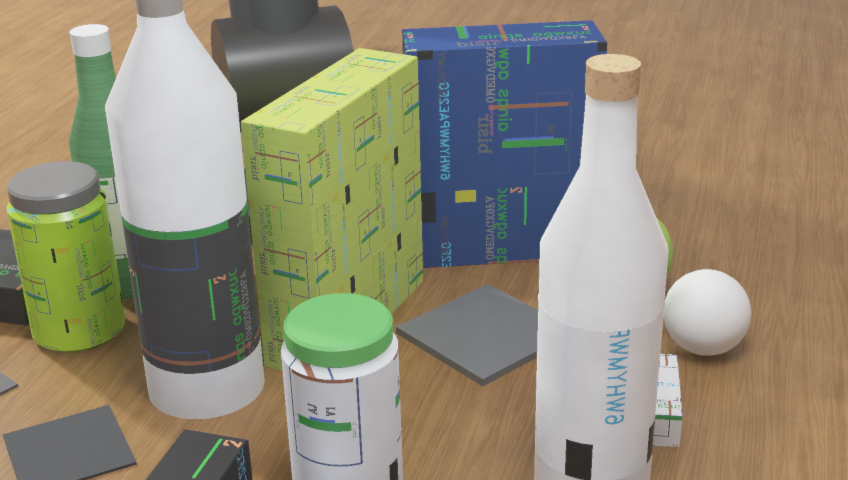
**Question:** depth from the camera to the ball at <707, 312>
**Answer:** I'd say 92.6 cm.

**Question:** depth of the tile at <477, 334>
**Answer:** I'd say 98.8 cm.

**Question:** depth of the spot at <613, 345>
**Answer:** I'd say 72.4 cm.

